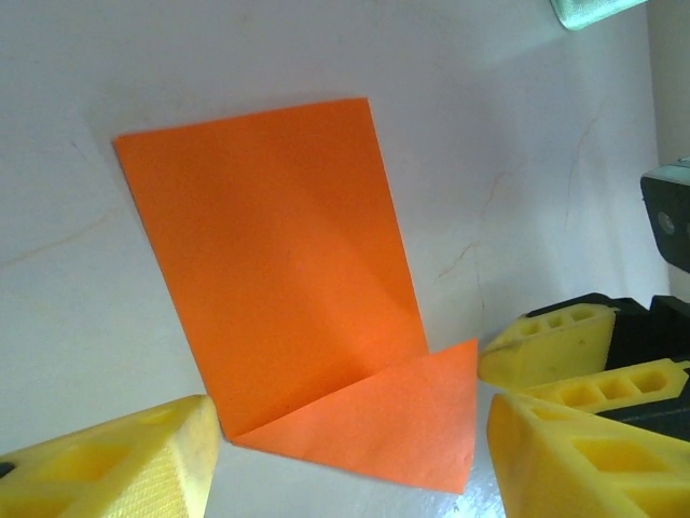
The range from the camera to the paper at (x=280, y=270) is 5.8 in.
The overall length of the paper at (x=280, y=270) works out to 6.1 in.
